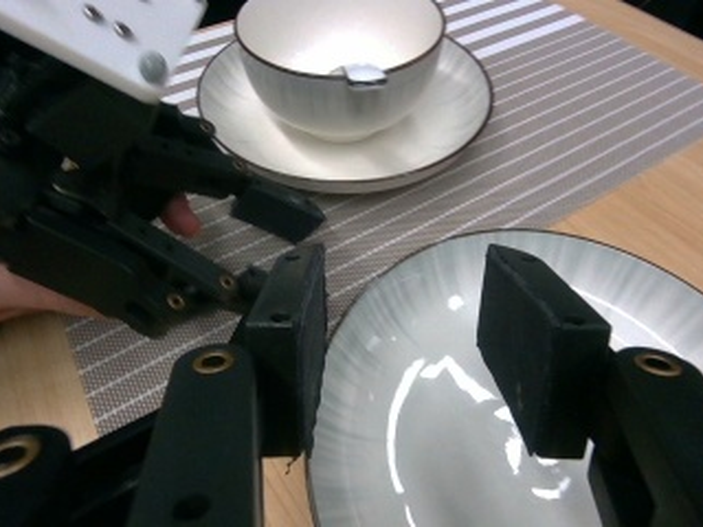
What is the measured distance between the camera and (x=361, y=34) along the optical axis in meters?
0.303

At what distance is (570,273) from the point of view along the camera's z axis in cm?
21.2

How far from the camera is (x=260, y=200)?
220 millimetres

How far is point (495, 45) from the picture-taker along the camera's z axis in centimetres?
38.2

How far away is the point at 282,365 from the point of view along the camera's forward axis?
0.070 m

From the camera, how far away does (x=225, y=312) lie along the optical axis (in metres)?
0.231

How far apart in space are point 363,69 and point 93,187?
0.121 meters

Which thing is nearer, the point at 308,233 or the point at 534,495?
the point at 534,495

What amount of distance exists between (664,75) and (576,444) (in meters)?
0.391

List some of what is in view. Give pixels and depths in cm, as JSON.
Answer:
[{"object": "saucer", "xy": [354, 150], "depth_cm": 29.4}, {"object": "empty plate", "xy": [686, 323], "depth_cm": 19.4}]

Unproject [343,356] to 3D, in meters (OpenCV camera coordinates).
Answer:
(-0.003, 0.035, 0.180)

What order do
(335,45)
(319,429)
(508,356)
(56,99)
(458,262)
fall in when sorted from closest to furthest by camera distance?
(508,356) → (56,99) → (319,429) → (458,262) → (335,45)

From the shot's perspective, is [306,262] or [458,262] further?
[458,262]

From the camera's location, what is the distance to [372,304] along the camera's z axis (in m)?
0.192

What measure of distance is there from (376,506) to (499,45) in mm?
357

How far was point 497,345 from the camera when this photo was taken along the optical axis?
0.091 m

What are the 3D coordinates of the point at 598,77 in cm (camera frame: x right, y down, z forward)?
(18.7, -14.1, 35.7)

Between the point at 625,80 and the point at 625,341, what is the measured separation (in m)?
0.246
